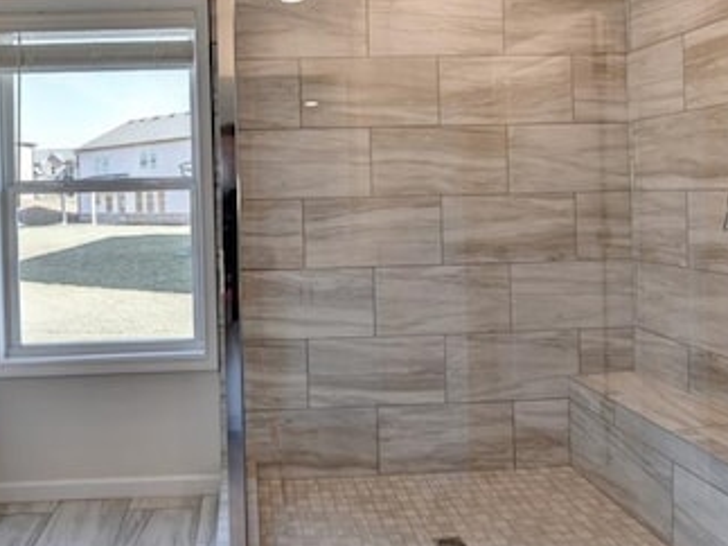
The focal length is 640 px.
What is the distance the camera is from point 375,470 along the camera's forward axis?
267 centimetres

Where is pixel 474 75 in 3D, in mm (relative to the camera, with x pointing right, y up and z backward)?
(422, 791, -2580)

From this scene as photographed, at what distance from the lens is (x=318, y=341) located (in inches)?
102

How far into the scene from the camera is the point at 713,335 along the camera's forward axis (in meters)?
2.51

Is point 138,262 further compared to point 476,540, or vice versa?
point 138,262

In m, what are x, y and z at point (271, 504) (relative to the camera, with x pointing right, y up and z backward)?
(-0.35, -0.82, -2.39)

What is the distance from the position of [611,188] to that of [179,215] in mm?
1774

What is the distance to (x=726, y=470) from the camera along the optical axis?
2058 millimetres

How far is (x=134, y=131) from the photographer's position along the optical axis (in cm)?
258

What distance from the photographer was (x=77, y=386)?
2.63 meters

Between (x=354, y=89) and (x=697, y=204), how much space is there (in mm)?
1294

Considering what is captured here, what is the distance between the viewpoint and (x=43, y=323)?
8.62 feet

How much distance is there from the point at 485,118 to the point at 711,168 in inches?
30.5

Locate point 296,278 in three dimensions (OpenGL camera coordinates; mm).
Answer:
(-282, -15, -2552)

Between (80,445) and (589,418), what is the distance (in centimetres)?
204

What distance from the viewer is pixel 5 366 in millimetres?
2543

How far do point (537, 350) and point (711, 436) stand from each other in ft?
2.20

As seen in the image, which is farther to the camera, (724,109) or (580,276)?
(580,276)

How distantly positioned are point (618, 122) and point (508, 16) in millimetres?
610

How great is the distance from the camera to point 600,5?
2.66 metres
